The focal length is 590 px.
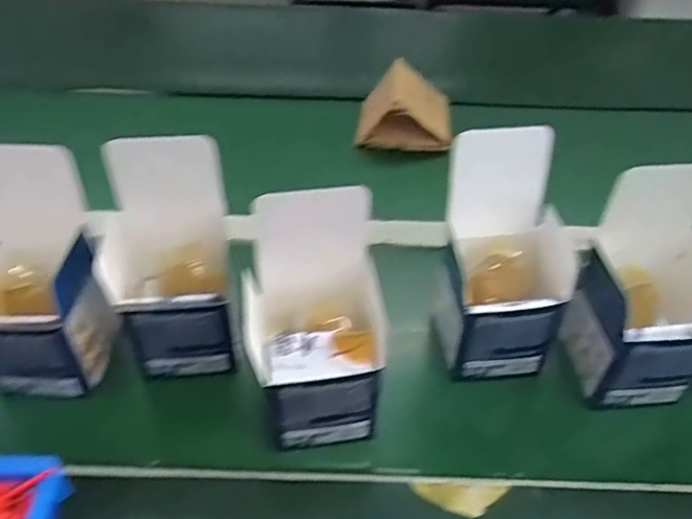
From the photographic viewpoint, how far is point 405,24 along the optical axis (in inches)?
42.94

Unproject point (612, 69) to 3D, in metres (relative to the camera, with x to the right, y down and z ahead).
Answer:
(0.681, -0.484, 1.511)

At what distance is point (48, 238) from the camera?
1.535ft

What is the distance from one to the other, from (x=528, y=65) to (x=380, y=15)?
38.3 cm

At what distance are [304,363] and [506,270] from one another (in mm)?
184

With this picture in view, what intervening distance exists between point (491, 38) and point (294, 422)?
1000 millimetres

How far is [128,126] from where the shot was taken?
889mm

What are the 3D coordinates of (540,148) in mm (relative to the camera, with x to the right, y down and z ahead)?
(151, -87, 460)

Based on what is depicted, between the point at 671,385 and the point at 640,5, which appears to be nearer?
the point at 671,385

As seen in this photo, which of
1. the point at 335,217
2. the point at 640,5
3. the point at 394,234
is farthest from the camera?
the point at 640,5

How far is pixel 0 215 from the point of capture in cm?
45.2

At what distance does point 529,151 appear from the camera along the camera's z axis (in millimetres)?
461

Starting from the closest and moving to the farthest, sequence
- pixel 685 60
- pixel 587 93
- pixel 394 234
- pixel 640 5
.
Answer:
1. pixel 394 234
2. pixel 685 60
3. pixel 587 93
4. pixel 640 5

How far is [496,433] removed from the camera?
53.0cm

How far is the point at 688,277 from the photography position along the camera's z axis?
0.461 metres

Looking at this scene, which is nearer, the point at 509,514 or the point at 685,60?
the point at 509,514

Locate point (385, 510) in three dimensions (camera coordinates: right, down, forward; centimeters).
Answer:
(2.9, 18.4, 43.4)

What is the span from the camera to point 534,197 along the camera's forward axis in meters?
0.487

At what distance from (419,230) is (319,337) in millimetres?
226

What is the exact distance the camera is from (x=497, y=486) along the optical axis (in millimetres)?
436

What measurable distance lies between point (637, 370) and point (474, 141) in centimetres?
21.4

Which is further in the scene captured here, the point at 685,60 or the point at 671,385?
the point at 685,60

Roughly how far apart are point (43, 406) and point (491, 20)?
1.067 meters
